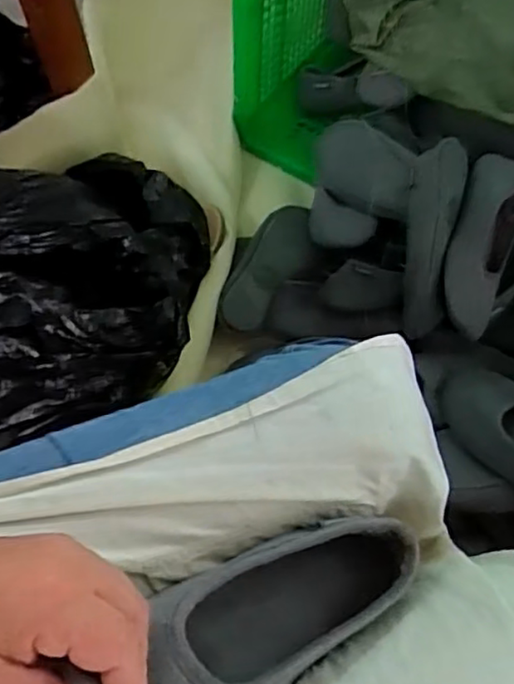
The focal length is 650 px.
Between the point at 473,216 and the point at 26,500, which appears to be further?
the point at 473,216

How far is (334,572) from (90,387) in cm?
30.7

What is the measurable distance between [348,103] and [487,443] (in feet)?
1.945

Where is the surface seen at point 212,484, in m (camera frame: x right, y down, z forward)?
(-0.025, 0.082, 0.378)

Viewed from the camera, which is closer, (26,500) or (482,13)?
(26,500)

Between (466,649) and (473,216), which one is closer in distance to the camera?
(466,649)

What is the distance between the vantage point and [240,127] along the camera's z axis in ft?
3.347

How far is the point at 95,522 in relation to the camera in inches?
14.54

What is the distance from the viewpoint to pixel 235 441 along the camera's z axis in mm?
388

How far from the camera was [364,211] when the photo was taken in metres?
0.897

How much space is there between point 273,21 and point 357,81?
151 mm

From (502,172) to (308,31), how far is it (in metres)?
0.409

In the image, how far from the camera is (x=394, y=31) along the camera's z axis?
91.6 cm

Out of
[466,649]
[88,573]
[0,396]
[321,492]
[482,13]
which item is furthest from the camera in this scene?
[482,13]

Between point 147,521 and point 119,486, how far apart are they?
2.6cm

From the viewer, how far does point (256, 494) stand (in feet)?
1.241

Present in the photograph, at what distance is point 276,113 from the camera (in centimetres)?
103.4

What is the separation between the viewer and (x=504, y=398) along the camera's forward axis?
71.6 cm

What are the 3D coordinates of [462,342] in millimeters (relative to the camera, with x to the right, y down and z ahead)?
(262, 1, 828)

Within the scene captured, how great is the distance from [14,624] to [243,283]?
64.4 cm

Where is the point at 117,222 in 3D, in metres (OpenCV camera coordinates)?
(-0.133, -0.114, 0.631)

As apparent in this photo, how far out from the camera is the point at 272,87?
101.8 centimetres

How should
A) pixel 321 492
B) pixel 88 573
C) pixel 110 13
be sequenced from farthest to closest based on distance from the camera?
1. pixel 110 13
2. pixel 321 492
3. pixel 88 573
